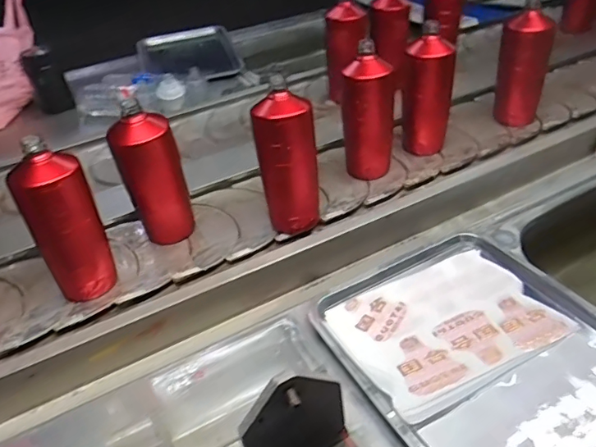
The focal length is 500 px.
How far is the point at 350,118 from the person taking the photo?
76.2 centimetres

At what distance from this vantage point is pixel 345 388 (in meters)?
0.544

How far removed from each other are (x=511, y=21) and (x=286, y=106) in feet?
1.484

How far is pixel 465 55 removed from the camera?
116.4 centimetres

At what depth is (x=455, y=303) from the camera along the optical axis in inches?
24.45

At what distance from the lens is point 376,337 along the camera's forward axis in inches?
23.43

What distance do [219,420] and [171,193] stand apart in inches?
12.75

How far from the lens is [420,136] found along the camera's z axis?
0.837m

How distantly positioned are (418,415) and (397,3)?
30.56 inches

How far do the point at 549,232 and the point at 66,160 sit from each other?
2.639 ft

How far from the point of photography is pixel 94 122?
1.161 metres

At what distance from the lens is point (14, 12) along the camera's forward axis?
1133 millimetres

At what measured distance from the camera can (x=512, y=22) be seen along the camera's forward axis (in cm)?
82.9

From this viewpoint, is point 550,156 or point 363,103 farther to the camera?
point 550,156

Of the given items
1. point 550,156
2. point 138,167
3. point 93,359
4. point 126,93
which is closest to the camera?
point 93,359

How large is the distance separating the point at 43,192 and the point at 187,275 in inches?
7.99

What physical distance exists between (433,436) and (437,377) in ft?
0.237

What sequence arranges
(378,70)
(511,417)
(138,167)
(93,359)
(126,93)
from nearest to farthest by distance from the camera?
(511,417) < (93,359) < (138,167) < (378,70) < (126,93)

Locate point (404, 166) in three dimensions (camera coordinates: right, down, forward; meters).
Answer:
(0.179, -0.096, 0.843)

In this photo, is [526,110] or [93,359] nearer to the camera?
[93,359]

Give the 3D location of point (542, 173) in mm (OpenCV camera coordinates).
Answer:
(416, -86, 855)

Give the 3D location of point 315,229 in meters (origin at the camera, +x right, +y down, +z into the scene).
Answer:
(0.026, 0.008, 0.741)
